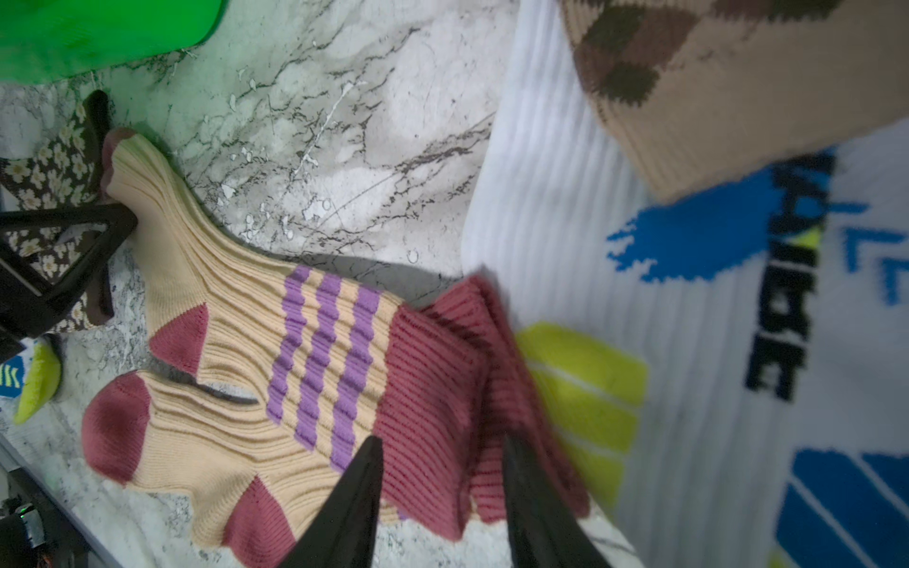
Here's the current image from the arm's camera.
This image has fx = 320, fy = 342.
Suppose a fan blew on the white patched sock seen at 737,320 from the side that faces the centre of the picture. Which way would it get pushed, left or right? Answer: right
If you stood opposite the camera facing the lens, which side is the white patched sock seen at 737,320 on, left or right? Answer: left
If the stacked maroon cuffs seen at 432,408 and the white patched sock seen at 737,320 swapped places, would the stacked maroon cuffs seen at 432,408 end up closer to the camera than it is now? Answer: yes
